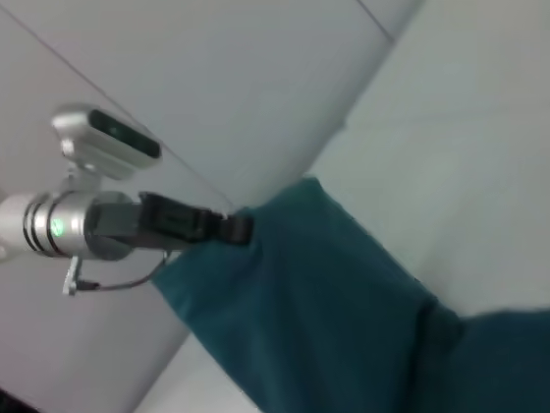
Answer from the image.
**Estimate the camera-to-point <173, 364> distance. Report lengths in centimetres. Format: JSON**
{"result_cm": 85.6}

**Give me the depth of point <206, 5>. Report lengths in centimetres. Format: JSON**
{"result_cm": 91.1}

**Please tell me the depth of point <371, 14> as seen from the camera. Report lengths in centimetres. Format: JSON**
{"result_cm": 102.9}

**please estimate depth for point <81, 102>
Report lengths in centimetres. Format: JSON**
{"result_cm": 85.2}

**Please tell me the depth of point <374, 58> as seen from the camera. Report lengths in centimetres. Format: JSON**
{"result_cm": 104.0}

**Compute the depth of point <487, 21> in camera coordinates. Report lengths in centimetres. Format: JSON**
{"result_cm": 79.5}

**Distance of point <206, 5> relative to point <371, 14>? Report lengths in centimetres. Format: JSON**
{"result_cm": 29.6}

